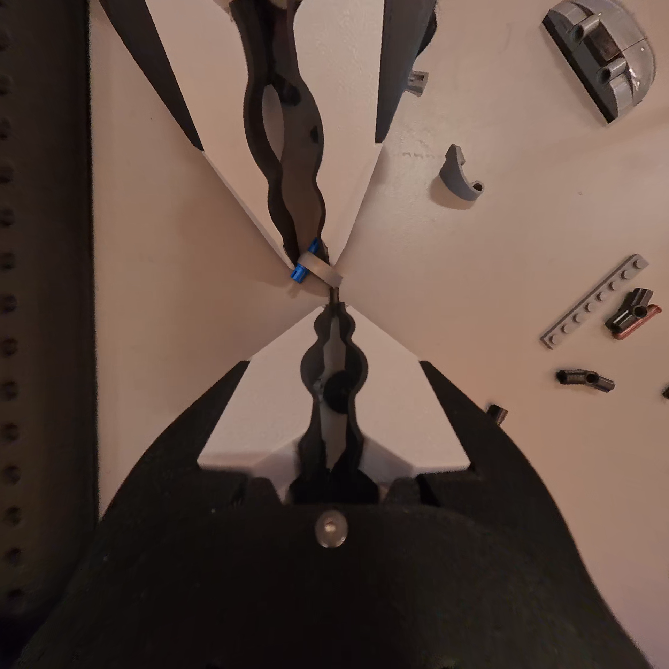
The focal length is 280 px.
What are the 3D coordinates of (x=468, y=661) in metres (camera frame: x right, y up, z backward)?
(0.018, -0.043, -0.037)

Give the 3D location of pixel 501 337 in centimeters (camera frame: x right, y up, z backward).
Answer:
(9.1, -0.2, -15.3)

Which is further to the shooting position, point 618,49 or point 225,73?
point 618,49

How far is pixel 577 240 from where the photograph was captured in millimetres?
150

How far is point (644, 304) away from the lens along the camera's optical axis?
14.1 cm

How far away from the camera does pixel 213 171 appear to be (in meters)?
0.16

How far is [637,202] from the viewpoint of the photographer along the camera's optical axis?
0.485 ft

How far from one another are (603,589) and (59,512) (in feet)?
0.97

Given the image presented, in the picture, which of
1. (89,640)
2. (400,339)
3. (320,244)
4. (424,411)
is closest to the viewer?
(89,640)

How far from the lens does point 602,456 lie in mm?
151

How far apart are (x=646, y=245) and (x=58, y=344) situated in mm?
316

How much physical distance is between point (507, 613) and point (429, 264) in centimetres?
14.1

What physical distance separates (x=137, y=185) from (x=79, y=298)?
7.1 cm

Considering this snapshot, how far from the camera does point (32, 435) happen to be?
14.5 centimetres

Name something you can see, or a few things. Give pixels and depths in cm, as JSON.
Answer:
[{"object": "long grey plate", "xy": [593, 300], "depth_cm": 14.7}, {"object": "grey domed assembly", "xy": [601, 58], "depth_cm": 13.6}, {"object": "thin dark pin", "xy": [335, 294], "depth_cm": 15.3}, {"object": "blue pin", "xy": [299, 274], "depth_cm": 14.5}]

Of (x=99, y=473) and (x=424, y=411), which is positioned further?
(x=99, y=473)

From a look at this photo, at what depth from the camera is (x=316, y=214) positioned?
15.6cm

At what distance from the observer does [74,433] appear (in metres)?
0.15
